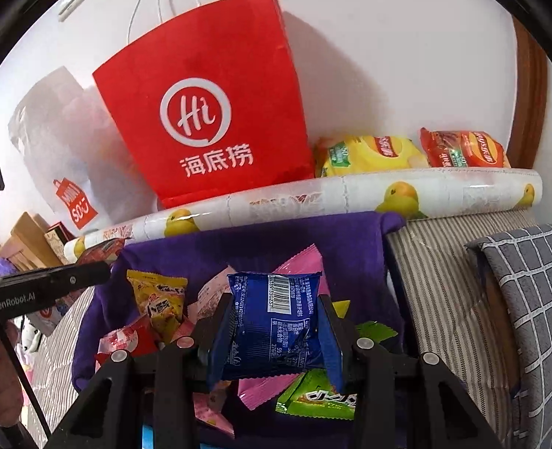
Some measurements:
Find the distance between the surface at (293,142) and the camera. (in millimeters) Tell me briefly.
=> The camera is 241 mm from the surface at (293,142).
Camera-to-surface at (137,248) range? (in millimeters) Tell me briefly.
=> Depth: 267 mm.
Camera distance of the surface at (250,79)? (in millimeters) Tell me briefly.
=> Somewhere near 191 mm.
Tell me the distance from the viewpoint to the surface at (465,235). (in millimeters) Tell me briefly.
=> It's about 207 mm away.
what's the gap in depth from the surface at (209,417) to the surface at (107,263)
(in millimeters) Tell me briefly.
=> Around 41 mm deeper.
